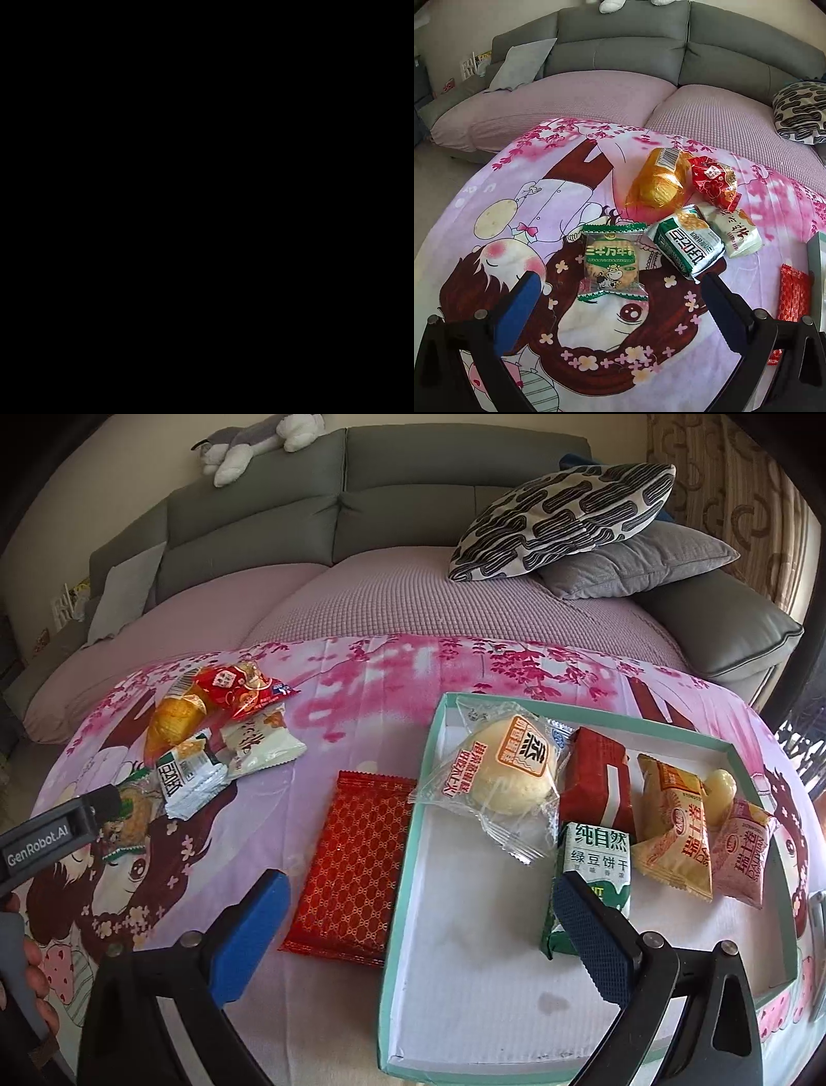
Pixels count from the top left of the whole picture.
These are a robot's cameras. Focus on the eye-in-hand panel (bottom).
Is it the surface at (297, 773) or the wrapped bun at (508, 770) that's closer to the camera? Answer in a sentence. Depth-wise, of the surface at (297, 773) and the wrapped bun at (508, 770), the nearer is the wrapped bun at (508, 770).
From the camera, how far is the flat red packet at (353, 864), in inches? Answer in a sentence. The range from the camera to the flat red packet at (353, 864) is 6.5 inches.
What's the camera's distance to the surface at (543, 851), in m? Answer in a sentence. The camera sees the surface at (543, 851) at a depth of 0.154 meters.
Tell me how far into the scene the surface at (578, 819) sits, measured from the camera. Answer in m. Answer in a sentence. The surface at (578, 819) appears at a camera distance of 0.174 meters.
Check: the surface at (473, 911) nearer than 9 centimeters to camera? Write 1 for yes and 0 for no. 0
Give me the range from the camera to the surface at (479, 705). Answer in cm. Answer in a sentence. In this image, the depth of the surface at (479, 705) is roughly 20.0 centimeters.
